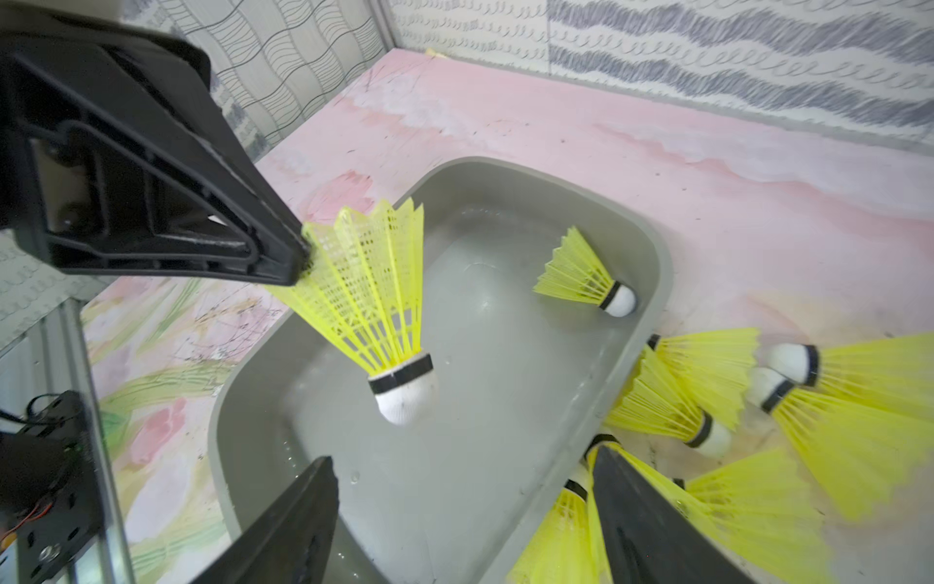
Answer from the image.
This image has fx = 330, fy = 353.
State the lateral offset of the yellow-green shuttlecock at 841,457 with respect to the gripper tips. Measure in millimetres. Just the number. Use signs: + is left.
-206
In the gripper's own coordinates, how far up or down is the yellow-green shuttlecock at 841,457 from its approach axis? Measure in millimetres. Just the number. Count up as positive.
-70
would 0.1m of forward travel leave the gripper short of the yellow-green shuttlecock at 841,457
no
